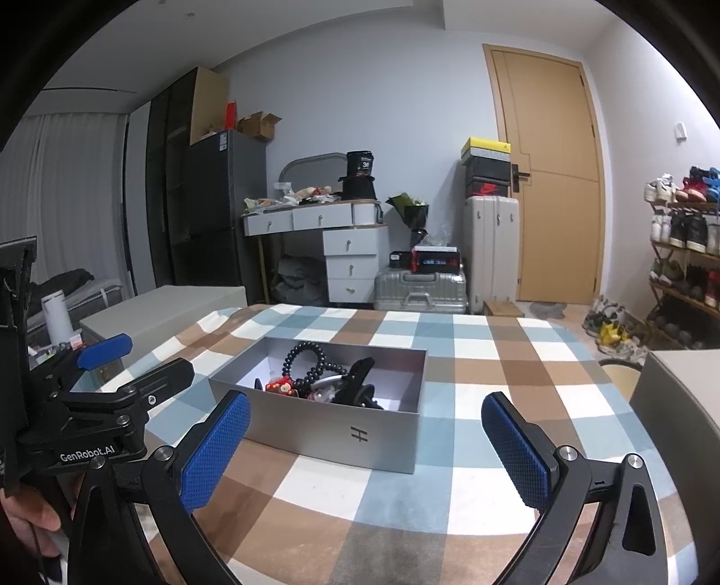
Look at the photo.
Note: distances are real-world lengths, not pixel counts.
The point at (347, 103) from the point at (422, 212), distance?
109.4 cm

Between the point at (463, 398) and the point at (331, 476), how far is it?
16.0 cm

Give the depth of the point at (320, 112) relative to the camera.
176.5 cm

The point at (347, 103) — depth?
169.8 cm

How far does the point at (422, 212) lie from the point of view of this shot?
168.9 cm

How far does the camera sit from the point at (466, 410)?
25.6 cm

distance from camera to the point at (385, 539)?
13.4 cm

